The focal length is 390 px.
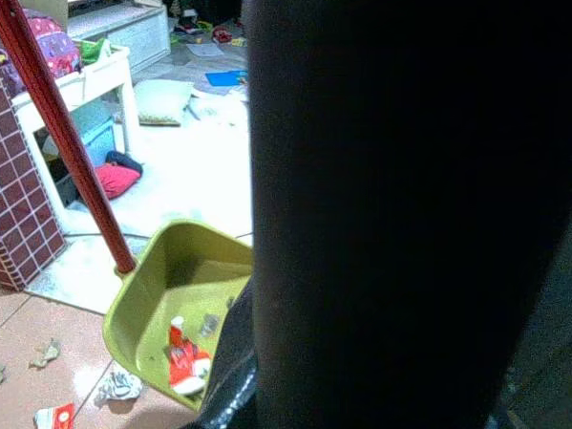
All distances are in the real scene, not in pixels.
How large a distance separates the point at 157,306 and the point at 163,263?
6.7 cm

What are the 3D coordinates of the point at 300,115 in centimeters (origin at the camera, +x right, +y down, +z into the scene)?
(0.2, -1.6, 6.0)

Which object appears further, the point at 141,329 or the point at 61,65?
the point at 61,65

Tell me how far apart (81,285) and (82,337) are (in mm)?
167

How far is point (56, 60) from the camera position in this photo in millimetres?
1020

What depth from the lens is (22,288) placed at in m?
1.000

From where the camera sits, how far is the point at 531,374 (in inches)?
25.16

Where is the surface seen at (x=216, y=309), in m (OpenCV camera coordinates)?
(-0.110, 0.149, 0.615)

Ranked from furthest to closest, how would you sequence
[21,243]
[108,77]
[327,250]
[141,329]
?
[108,77] → [21,243] → [141,329] → [327,250]

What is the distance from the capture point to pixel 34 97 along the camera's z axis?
32.2 centimetres

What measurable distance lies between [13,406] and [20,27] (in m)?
0.809

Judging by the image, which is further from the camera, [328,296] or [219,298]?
[219,298]

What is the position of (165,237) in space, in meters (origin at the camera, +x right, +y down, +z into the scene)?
(-0.179, 0.034, 0.577)

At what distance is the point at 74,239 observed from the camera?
116.2 cm

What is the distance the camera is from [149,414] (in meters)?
0.802

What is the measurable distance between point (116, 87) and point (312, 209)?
4.688 ft

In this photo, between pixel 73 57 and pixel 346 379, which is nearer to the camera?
pixel 346 379

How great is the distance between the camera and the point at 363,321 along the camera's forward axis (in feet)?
0.211

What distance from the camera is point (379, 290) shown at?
63 millimetres

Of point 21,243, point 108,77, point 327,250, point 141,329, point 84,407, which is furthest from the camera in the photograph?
point 108,77

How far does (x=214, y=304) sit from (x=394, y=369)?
1.905ft

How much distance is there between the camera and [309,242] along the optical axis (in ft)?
0.208
